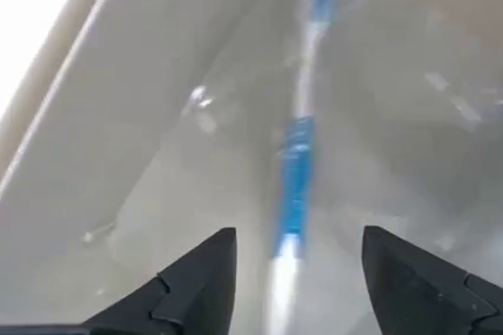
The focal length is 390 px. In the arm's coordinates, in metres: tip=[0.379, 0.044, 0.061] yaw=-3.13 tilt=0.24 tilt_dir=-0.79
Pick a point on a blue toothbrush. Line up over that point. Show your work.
Blue toothbrush: pixel (296, 162)
Spot straight below the gripper: (319, 197)
Gap right in the picture: about -0.011 m
Gap up in the picture: about 0.015 m
Picture right, in the arm's axes = (cos(yaw), sin(yaw)) = (cos(-3.13), sin(-3.13)) = (-1.000, -0.012)
Picture up, in the arm's axes = (-sin(yaw), cos(yaw)) = (0.012, -1.000)
Move = gap right * picture right + gap up * picture up = -0.011 * (-1.000, -0.012) + 0.015 * (0.012, -1.000) = (0.011, -0.015) m
Goal = tip + move = (0.379, 0.044) + (0.011, -0.015) = (0.390, 0.029) m
Length of the move = sqrt(0.011^2 + (-0.015)^2) = 0.019 m
Lined up before the move (within 0.02 m)? 0.019 < 0.02, so yes
